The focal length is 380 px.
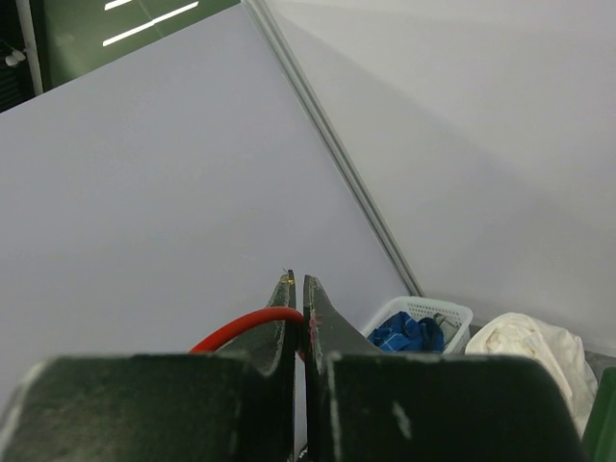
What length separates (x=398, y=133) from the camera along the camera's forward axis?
78.0 centimetres

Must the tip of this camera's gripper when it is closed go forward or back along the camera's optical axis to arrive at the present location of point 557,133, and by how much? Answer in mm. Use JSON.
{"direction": "forward", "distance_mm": 411}

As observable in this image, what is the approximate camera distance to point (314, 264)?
3.032 feet

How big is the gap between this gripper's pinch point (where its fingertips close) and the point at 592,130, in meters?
0.58

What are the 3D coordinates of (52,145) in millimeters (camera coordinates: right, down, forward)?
(-437, -148, 641)

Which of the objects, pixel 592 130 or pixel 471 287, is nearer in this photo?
pixel 592 130

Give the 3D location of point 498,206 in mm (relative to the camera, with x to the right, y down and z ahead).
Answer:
(369, -49, 717)

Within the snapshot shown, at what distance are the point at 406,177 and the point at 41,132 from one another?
0.71m

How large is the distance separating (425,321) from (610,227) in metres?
0.41

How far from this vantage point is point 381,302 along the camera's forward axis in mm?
1041

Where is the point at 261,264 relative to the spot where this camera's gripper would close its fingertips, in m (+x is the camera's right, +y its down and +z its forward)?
(-0.099, 0.052, 0.701)

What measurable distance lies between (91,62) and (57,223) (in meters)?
3.14

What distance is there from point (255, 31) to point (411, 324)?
749 millimetres

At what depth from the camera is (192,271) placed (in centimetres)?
76.7

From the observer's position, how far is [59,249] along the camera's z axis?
64.7 centimetres

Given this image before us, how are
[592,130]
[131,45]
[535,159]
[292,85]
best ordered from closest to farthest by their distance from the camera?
[592,130] < [535,159] < [292,85] < [131,45]

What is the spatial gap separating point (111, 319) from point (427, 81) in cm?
71.9

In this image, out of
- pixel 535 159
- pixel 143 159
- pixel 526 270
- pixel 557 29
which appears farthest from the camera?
pixel 526 270

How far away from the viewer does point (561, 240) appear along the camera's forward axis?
665 millimetres

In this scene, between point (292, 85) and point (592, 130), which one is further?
point (292, 85)

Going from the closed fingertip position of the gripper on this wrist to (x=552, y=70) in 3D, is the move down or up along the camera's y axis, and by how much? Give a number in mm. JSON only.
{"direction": "up", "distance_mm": 245}

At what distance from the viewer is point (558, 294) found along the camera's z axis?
2.439 ft

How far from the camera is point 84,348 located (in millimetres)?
668

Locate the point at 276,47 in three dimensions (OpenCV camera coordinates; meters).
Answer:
(-0.066, -0.417, 0.846)

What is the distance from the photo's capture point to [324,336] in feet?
0.28

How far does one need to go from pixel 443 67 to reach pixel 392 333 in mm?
533

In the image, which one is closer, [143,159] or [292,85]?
[143,159]
